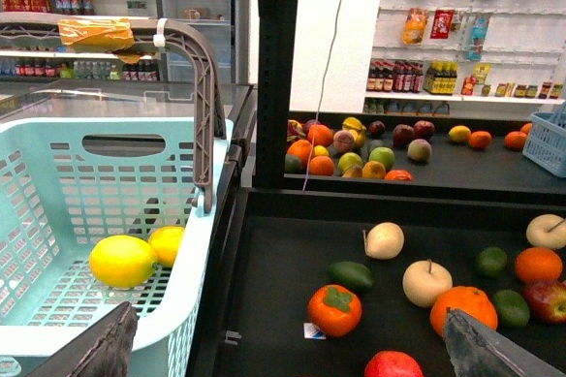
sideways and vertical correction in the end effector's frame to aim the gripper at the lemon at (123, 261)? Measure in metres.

0.162 metres left / 0.182 metres down

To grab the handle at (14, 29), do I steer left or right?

Left

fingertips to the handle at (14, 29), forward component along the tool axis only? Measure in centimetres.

~22.6 centimetres

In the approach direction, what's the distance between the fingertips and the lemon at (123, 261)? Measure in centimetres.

~29.9 centimetres

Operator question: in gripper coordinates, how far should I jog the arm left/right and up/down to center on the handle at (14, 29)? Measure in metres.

0.177 metres left / 0.061 metres up

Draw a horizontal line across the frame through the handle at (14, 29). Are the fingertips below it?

Yes

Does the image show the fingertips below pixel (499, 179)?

Yes

